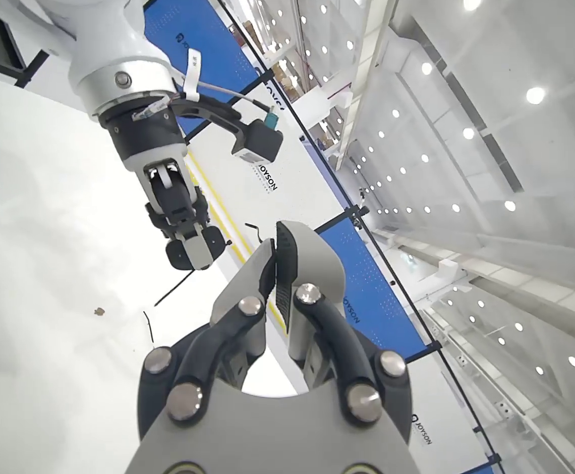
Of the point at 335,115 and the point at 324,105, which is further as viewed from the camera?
the point at 335,115

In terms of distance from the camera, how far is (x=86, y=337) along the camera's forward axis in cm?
29.1

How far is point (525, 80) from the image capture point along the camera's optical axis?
258.8 cm

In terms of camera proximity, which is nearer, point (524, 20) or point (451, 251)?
point (524, 20)

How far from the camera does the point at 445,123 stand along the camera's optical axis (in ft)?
13.213

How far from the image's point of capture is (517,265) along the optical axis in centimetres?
402.8

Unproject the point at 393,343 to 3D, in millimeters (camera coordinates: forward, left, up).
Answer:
(2250, -948, -971)

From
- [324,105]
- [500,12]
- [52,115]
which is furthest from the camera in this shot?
[324,105]

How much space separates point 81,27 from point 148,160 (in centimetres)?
10.0

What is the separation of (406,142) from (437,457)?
5.198 metres

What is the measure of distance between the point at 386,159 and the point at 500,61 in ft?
11.382

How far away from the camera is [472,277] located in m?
4.953

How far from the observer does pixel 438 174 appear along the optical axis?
4.910 m

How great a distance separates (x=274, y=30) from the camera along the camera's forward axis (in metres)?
5.768

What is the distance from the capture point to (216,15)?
198.2 cm

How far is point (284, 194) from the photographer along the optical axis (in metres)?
2.083

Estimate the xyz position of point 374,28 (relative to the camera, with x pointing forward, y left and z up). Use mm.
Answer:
(3534, -1371, 3280)

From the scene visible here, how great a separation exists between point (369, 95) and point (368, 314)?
5.071 m

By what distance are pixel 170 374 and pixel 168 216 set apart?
0.157 meters

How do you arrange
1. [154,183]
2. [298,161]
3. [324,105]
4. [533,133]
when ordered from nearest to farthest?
[154,183] < [298,161] < [533,133] < [324,105]

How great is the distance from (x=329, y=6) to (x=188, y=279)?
575.4cm

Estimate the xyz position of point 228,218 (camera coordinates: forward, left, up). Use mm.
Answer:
(2203, 550, 152)

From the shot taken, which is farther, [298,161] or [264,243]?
[298,161]
